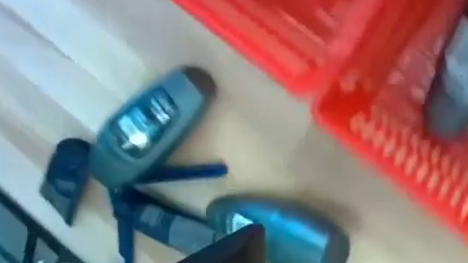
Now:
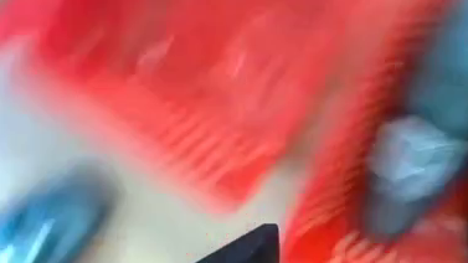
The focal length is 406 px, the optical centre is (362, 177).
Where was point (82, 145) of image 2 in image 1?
[189, 46]
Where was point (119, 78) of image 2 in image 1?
out of view
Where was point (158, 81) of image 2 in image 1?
out of view
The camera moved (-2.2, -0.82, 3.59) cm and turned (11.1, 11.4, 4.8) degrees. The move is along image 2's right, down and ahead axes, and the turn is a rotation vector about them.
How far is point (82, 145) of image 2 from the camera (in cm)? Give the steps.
Same point in image 1: (189, 46)
Lens distortion: small
With the camera's turn undone = (189, 46) rotated by (-11.1, -11.4, -4.8) degrees = (85, 138)
Shift in y = 138 - 145 = -7 px, too small to triangulate
Estimated depth ≈ 22.9 cm
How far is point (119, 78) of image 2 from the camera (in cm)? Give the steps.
Same point in image 1: out of view, so can't triangulate
Estimated depth ≈ 19.2 cm
